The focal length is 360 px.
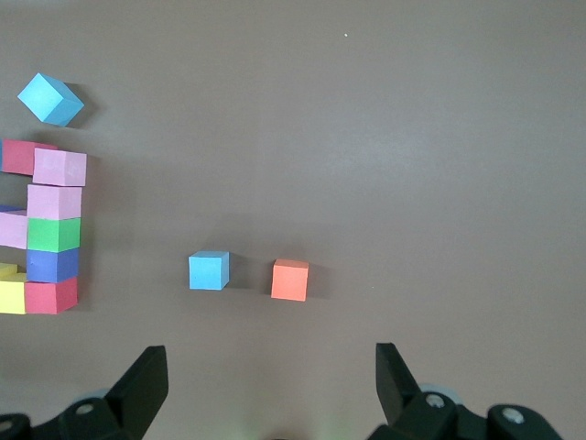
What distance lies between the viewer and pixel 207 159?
676mm

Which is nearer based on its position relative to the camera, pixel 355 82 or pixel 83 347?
pixel 355 82

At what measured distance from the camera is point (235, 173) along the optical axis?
67.6 cm

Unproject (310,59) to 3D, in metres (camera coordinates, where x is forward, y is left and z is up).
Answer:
(0.647, -0.029, 0.298)

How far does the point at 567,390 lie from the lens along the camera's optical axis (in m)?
0.68

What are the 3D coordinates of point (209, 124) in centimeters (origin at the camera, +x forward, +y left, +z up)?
(66.9, 16.2, 18.4)

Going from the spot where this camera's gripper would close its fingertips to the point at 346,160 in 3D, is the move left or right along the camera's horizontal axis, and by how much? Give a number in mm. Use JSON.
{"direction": "right", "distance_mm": 107}

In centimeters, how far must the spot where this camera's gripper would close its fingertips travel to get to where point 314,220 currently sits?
51.8

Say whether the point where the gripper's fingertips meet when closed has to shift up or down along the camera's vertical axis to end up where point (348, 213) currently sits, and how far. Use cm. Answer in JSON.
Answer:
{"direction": "up", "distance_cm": 7.6}

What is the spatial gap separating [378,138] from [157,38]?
45.3 cm

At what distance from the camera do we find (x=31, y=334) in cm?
73.1

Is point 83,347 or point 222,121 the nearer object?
point 222,121

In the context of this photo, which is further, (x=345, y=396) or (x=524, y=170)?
(x=345, y=396)

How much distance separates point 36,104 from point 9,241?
256mm

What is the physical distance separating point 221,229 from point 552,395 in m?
0.72

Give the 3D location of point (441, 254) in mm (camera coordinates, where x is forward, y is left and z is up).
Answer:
(669, -278, -62)

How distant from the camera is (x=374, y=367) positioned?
27.47 inches

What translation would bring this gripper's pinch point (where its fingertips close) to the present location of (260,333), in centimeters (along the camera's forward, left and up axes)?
(54.0, 5.8, -16.2)

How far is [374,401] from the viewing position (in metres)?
0.70

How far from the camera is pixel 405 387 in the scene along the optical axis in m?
0.12

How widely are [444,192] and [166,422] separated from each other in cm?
72.8

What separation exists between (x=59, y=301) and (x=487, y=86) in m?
0.89

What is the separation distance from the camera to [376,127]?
653 millimetres

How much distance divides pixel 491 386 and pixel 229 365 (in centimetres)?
51.9

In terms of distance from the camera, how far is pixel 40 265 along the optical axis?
651 millimetres
